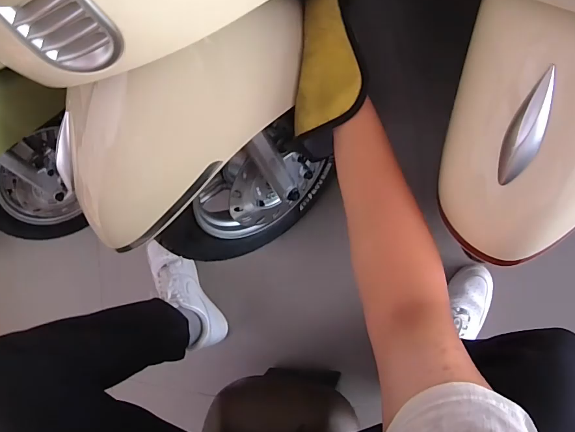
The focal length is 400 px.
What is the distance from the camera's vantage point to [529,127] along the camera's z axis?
27.3 centimetres

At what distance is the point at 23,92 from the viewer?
1.720 feet

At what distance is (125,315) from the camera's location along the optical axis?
69.9 centimetres

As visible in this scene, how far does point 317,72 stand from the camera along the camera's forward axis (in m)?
0.390

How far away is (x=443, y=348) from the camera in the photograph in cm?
30.8

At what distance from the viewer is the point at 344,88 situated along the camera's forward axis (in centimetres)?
38.4

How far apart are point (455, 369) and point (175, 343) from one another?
575 millimetres

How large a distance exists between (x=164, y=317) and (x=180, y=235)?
26.1 centimetres

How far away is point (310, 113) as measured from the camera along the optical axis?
41.1 centimetres

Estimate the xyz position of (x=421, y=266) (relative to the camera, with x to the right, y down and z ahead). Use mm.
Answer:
(127, 50, 360)

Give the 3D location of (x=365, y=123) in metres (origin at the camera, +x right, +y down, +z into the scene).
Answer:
(0.080, -0.089, 0.387)

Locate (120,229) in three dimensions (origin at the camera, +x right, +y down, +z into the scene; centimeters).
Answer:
(-20.5, 2.1, 46.7)

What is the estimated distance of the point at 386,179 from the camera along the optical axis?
1.269ft

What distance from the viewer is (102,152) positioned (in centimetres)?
39.8
